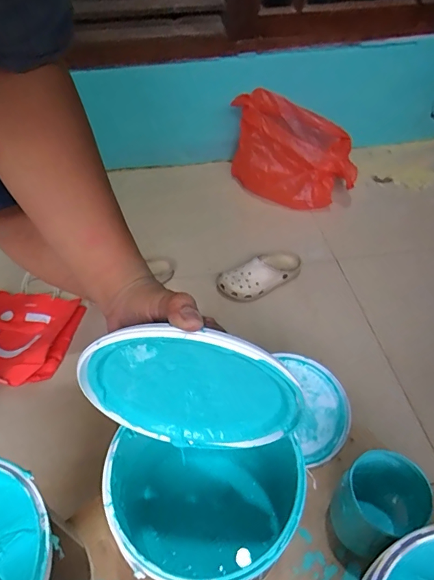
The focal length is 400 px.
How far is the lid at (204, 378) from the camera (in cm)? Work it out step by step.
Edges: (77, 375), (304, 400)
Actual size ≈ 18.3 cm
Size in the image = √((304 - 77)² + (400 - 375)²) = 228 px
Depth = focal length · actual size / size in the image = 400 · 18.3 / 228 = 32.1 cm
